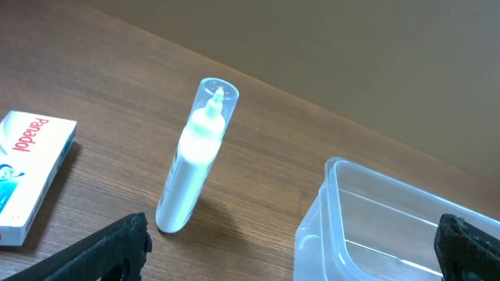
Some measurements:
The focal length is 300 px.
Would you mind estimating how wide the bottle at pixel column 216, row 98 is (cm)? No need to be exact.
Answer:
Best guess: 3 centimetres.
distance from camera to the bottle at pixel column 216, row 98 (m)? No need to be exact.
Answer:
It's about 0.22 metres away.
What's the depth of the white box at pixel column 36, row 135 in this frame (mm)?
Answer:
Depth: 249 millimetres.
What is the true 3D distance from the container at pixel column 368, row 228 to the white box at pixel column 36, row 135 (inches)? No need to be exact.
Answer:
Straight line: 12 inches.
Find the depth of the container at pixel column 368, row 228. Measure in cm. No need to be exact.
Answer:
That's 31 centimetres.
